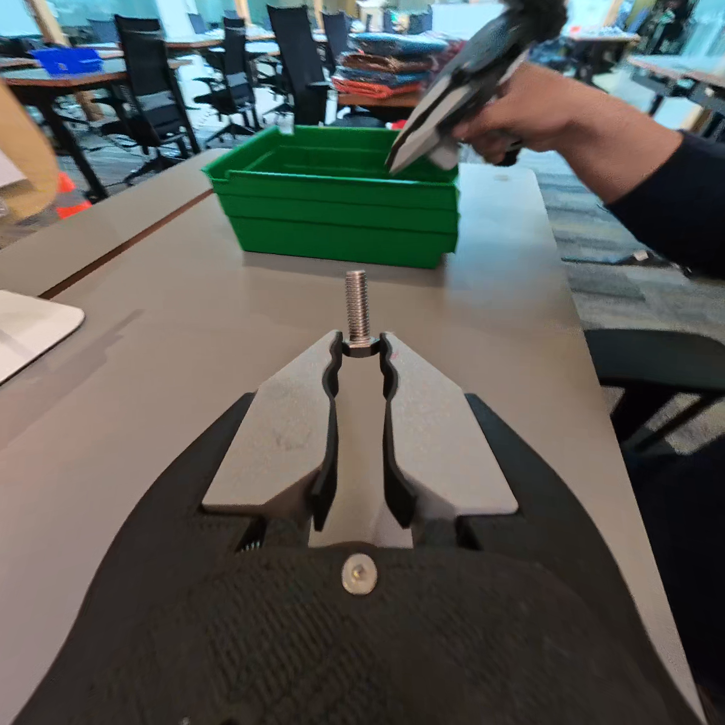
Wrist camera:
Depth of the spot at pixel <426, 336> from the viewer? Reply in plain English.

The camera is 30.4 cm from the spot at pixel <426, 336>.

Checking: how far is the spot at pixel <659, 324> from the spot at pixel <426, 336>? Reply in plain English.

Around 174.5 cm.

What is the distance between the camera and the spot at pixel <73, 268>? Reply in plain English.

39.7 cm or so.

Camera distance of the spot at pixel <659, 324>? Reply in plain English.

142.4 cm or so.

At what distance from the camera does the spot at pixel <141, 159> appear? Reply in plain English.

Roughly 318.3 cm.

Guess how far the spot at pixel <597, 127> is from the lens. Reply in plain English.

Close to 29.6 cm.

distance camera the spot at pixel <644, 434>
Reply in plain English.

100.0 cm or so.

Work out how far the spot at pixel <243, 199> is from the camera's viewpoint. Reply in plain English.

35.4 cm, roughly.

